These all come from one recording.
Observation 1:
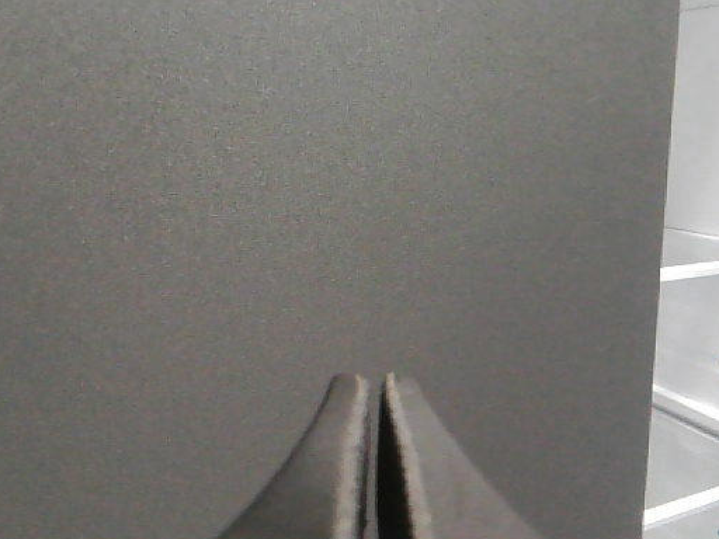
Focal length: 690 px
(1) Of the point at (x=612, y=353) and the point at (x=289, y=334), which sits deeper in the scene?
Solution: the point at (x=612, y=353)
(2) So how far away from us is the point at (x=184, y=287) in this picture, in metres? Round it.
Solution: 0.30 meters
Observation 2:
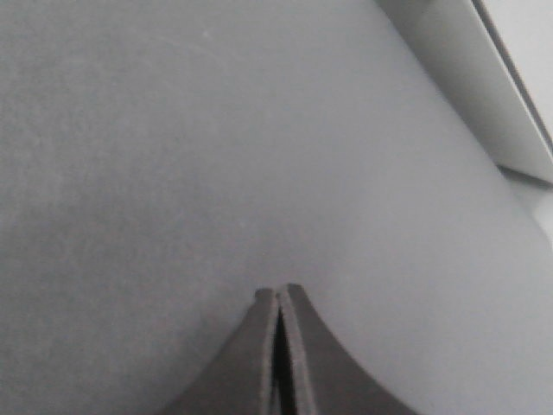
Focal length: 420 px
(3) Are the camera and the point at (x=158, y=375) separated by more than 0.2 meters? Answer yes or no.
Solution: no
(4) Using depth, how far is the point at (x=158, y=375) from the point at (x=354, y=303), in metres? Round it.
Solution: 0.10 meters
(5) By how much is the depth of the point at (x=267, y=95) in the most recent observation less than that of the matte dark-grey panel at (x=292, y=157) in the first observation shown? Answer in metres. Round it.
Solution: 0.13 meters
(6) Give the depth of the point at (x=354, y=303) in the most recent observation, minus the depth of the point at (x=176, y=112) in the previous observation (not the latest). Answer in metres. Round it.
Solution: -0.10 meters
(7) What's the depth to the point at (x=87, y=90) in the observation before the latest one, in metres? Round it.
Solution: 0.28 meters
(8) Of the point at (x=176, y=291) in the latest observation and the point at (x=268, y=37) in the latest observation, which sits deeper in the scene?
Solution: the point at (x=268, y=37) in the latest observation
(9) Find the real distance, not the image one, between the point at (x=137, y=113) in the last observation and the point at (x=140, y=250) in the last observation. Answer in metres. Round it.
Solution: 0.04 meters
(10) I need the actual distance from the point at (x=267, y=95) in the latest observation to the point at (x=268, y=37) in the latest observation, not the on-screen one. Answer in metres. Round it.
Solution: 0.04 meters
